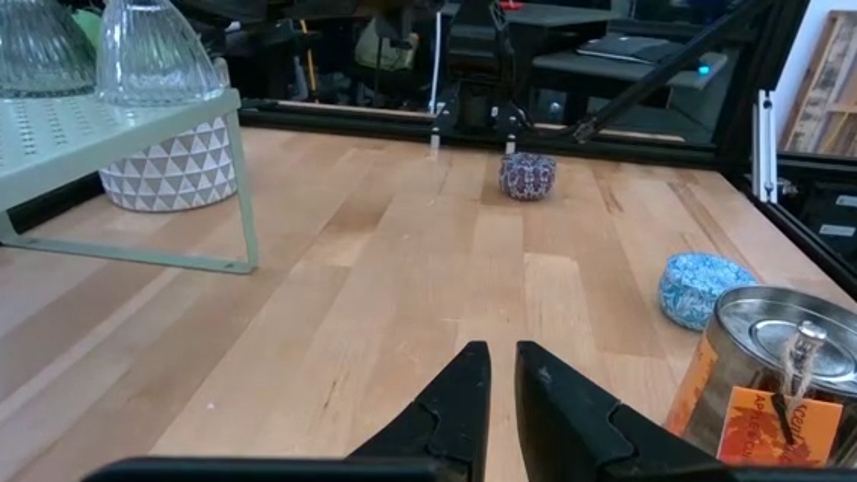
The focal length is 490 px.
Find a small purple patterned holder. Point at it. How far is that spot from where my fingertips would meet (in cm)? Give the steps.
Where the fingertips would meet: pixel (498, 362), depth: about 11.0 cm
Small purple patterned holder: pixel (528, 173), depth: about 52.2 cm
Forward = object depth - fingertip depth = 52.2 - 11.0 = 41.2 cm
Right of the fingertips: about 7.0 cm
Down from the fingertips: about -13.0 cm
Straight-line distance = sqrt(forward^2 + right^2 + down^2) = sqrt(41.2^2 + 7.0^2 + (-13.0)^2) = 43.8 cm
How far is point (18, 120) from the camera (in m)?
0.24
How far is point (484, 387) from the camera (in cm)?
8.0
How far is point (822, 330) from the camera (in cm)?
22.0
